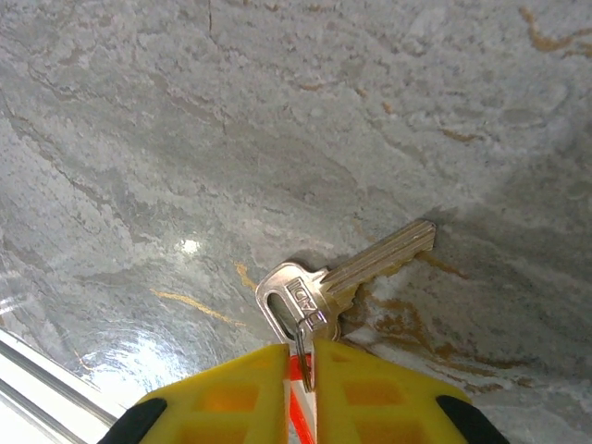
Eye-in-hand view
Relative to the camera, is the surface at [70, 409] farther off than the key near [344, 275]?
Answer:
Yes.
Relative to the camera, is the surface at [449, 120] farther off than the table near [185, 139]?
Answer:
No.
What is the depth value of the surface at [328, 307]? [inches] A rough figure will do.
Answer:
Approx. 4 inches.
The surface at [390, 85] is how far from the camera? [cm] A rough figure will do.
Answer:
Approx. 8 centimetres.
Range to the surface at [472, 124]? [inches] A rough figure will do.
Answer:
Approx. 3 inches.
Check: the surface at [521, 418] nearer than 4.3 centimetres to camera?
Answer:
No.
